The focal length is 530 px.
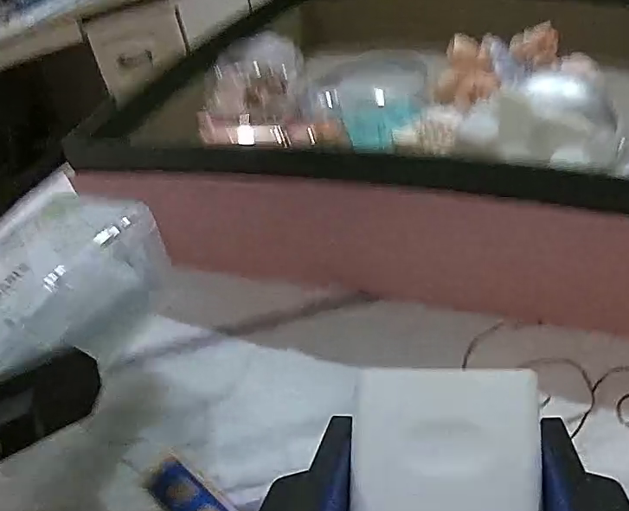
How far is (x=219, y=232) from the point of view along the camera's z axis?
0.199 m

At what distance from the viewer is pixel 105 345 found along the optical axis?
13.4 cm

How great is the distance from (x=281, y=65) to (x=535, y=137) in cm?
14.1

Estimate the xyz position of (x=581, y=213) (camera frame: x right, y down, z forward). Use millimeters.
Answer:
(69, -12, 127)

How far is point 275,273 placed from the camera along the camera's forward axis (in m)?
0.201

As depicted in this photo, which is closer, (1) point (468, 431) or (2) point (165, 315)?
(1) point (468, 431)

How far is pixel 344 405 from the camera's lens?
154 mm

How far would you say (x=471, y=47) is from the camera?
20.8 cm

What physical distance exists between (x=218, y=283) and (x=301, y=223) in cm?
5.2

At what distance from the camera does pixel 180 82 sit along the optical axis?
10.68 inches

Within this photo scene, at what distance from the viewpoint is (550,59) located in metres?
0.198

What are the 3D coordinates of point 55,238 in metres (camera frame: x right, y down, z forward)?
(-0.071, -0.006, 0.133)

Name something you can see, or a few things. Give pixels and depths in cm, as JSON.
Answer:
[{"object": "white block", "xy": [446, 487], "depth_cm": 8.4}]

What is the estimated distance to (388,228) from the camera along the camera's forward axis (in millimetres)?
162

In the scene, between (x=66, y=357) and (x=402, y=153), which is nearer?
(x=66, y=357)

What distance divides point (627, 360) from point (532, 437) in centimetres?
7.6

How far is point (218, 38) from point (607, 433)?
28.1 cm

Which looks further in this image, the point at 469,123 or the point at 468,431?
the point at 469,123
